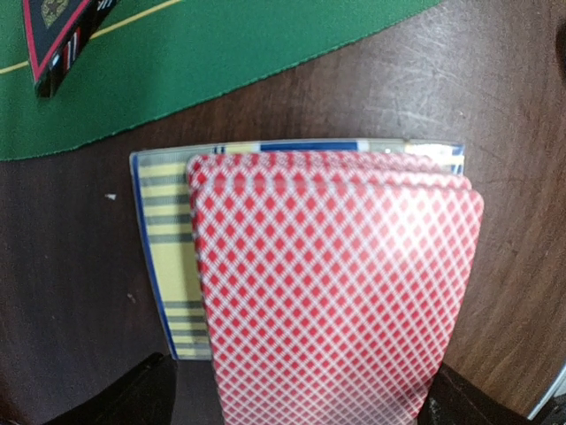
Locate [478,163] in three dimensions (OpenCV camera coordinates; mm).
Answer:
(69, -21, 93)

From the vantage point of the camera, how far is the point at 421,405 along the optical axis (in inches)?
3.13

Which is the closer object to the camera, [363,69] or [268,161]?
[268,161]

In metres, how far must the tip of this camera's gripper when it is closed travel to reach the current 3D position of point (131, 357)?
0.073

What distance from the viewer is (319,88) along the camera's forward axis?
0.084 m

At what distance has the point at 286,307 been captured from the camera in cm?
6.2

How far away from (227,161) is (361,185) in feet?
0.092

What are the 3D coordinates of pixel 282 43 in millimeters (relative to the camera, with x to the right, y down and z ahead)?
(-2, -52, 77)

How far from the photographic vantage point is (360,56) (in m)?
0.081

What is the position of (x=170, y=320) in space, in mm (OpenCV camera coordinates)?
(-36, 30, 81)

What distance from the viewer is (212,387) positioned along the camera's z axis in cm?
11.5

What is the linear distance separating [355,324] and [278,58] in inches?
2.96

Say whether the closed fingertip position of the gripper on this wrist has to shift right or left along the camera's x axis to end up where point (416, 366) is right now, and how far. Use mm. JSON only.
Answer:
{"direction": "right", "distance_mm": 35}

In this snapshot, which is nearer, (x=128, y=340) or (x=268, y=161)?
(x=268, y=161)

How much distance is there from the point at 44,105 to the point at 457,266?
13.8cm

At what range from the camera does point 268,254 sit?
0.192 ft

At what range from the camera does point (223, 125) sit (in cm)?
8.6

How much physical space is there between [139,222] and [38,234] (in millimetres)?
65

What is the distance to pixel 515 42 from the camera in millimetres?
80

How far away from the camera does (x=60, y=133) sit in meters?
0.079

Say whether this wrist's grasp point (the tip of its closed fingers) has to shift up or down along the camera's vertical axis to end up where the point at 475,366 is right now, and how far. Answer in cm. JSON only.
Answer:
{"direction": "down", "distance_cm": 2.3}

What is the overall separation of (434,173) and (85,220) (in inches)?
4.39

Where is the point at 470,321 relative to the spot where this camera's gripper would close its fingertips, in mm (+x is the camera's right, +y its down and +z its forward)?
(81, -7, 21)

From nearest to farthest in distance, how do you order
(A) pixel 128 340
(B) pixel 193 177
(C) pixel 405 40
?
(B) pixel 193 177
(C) pixel 405 40
(A) pixel 128 340

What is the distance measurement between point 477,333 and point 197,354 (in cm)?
12.4

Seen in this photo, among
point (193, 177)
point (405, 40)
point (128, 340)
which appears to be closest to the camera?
point (193, 177)
